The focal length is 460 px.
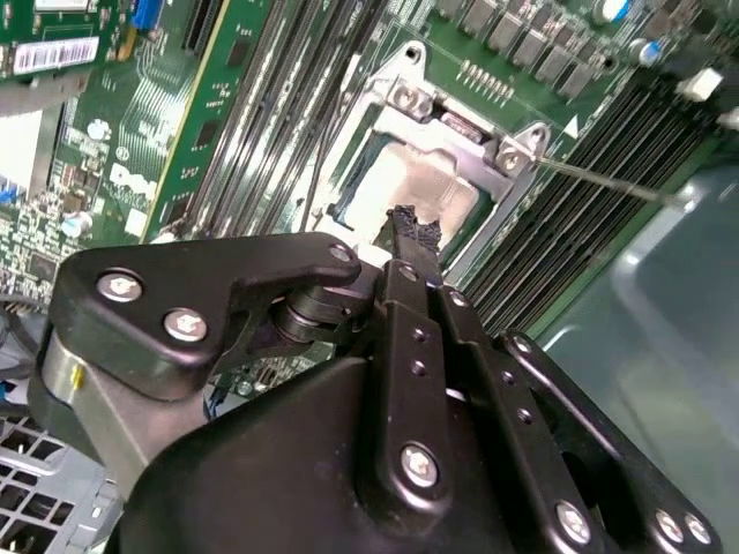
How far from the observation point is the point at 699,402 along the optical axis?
0.458 feet

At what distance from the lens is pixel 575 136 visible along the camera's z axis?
173mm

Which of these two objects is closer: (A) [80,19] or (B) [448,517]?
(B) [448,517]

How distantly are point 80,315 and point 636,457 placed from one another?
0.106 meters

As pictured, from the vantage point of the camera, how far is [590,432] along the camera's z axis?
0.098 metres

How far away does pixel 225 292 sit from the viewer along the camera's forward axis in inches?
3.21

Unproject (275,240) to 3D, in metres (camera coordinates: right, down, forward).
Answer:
(-0.021, -0.008, 0.104)

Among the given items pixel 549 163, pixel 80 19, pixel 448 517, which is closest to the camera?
pixel 448 517

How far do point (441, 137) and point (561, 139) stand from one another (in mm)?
47

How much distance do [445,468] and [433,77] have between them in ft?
0.461

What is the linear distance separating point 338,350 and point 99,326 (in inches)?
2.36

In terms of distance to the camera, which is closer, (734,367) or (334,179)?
(734,367)

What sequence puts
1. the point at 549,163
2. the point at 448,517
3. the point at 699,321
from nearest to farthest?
the point at 448,517 → the point at 699,321 → the point at 549,163

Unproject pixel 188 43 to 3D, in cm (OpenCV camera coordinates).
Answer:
(-6.0, -7.8, 15.2)

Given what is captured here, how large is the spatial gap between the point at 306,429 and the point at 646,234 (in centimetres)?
18.0

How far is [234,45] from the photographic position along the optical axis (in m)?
0.143

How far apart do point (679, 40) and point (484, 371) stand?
14.3 cm

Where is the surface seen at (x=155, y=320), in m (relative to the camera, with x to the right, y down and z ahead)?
(-0.032, 0.007, 0.068)

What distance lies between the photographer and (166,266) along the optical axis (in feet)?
0.261

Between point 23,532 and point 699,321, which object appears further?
point 23,532

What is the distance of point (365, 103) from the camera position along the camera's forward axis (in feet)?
0.552

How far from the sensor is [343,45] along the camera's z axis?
0.159 meters

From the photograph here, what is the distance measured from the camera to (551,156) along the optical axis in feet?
0.581
